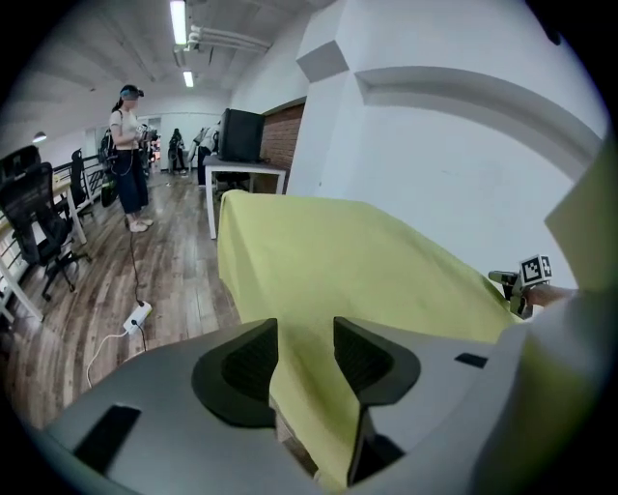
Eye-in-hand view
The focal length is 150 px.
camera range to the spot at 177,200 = 2.10 m
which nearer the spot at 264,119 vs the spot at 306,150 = The spot at 306,150
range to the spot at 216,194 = 2.55 m
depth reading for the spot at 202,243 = 1.35 m
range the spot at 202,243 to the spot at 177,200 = 1.69 m
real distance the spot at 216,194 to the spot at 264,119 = 1.95 m
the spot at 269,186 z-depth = 1.95 m
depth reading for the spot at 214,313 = 0.81 m
